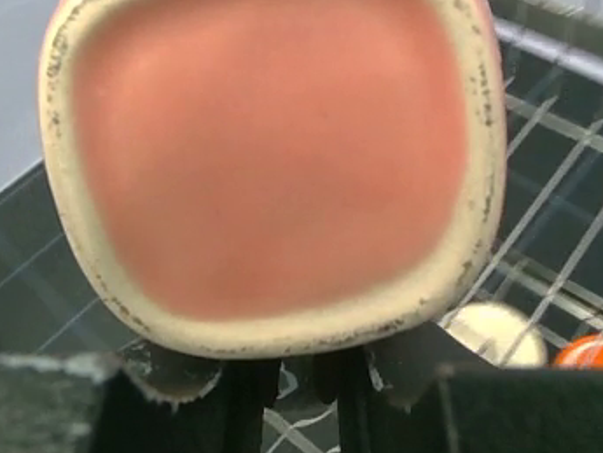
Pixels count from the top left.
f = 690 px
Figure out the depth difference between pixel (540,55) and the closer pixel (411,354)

76.5 centimetres

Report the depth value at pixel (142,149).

7.1 centimetres

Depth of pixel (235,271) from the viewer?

7.7 centimetres

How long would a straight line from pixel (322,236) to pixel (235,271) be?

1.0 centimetres

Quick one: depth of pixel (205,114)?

6.9 centimetres

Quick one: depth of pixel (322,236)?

7.5 centimetres

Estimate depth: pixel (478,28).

6.8 centimetres

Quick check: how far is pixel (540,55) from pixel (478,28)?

85.4 centimetres

